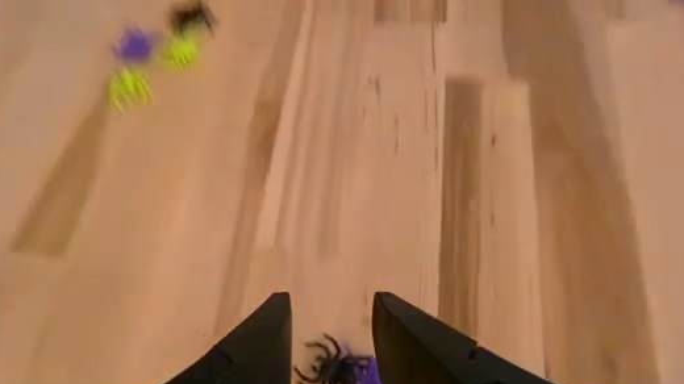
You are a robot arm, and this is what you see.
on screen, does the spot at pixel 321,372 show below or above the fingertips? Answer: below
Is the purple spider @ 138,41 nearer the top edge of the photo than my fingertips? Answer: yes
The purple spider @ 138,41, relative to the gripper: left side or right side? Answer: left
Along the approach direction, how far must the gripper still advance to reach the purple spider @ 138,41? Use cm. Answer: 19.9 cm
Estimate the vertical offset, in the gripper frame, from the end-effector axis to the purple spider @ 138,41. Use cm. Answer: up by 7.7 cm
